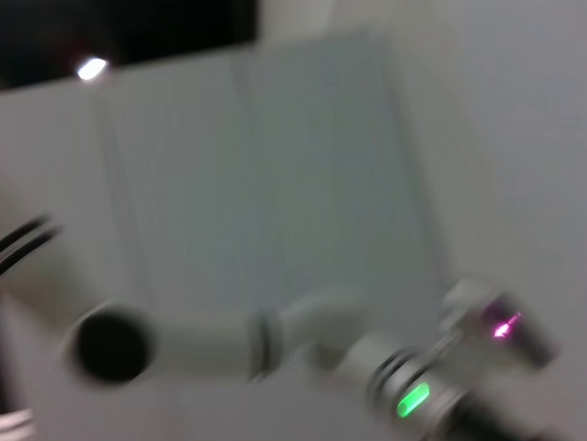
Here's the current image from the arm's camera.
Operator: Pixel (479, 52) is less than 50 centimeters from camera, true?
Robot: no
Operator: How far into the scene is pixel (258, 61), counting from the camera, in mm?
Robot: It's about 1629 millimeters away.
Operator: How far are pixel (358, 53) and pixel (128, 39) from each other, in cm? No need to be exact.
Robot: 284 centimeters or so.
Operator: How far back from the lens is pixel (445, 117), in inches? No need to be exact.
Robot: Maybe 47 inches.
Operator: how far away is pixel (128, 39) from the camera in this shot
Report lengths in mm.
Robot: Looks like 4074 millimeters.
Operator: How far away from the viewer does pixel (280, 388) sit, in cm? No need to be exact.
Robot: Roughly 148 centimeters from the viewpoint.
